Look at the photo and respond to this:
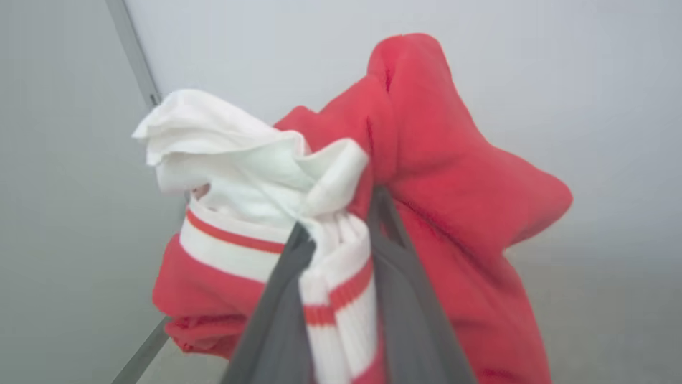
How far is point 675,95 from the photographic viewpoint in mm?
367

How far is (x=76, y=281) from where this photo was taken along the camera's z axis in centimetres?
53.8

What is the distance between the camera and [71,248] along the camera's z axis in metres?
0.522

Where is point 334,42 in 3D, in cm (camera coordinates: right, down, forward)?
(-1.0, -21.2, 48.5)

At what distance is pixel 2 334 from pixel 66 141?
0.257m

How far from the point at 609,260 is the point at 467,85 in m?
0.361

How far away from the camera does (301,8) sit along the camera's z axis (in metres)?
0.472

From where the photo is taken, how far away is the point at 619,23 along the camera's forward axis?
0.351m

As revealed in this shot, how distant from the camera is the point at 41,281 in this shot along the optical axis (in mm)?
491

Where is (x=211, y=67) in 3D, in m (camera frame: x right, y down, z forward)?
(-0.218, -0.209, 0.586)

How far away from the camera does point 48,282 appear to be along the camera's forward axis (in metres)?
0.500

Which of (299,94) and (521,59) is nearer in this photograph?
(521,59)

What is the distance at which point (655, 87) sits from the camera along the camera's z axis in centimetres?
37.1

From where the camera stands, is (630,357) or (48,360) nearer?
(630,357)

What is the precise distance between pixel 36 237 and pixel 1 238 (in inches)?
1.62

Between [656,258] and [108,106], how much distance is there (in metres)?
0.854

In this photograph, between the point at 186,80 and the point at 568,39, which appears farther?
the point at 186,80
